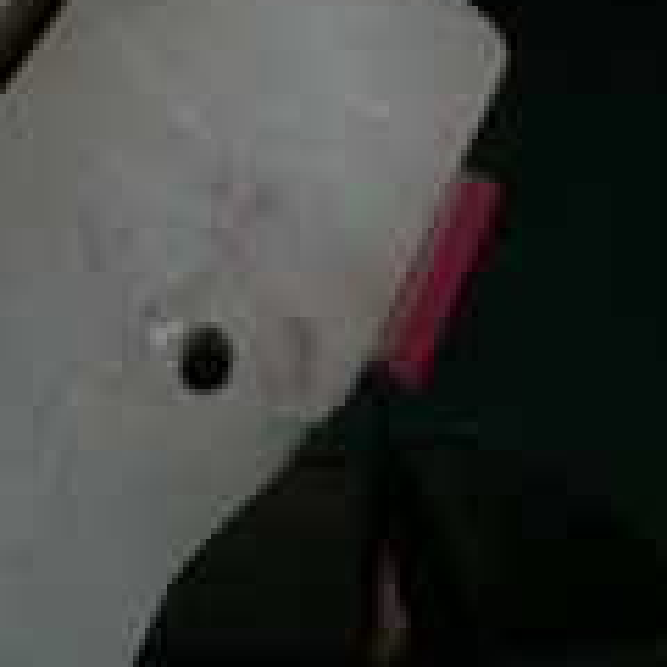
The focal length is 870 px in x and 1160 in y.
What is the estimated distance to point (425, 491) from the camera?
0.333 feet

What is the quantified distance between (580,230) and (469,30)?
14.5 centimetres

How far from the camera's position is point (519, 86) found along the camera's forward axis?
0.316 m

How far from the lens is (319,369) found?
0.151 meters

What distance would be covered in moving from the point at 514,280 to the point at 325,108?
147mm

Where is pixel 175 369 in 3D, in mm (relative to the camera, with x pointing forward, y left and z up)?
(146, 27, -4)

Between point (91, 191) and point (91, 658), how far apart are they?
59 millimetres

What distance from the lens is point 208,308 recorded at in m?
0.150

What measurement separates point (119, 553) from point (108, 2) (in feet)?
0.249

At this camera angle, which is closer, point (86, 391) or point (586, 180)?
point (86, 391)

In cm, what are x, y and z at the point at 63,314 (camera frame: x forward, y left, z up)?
(14.5, 4.5, 0.2)

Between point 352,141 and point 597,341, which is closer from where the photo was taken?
point 352,141

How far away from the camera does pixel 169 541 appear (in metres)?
0.139

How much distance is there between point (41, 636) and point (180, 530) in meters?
0.024

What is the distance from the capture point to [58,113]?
0.153 meters

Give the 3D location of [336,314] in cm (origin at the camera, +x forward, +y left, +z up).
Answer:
(15.5, -0.1, 0.3)

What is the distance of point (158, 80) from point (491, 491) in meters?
0.091

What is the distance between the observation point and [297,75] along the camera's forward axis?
0.538ft

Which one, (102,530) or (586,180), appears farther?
(586,180)

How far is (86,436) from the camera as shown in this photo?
5.54 inches

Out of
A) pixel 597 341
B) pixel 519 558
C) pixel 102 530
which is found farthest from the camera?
pixel 597 341

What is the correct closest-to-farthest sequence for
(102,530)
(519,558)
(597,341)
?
1. (519,558)
2. (102,530)
3. (597,341)

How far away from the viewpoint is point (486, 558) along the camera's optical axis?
0.086m
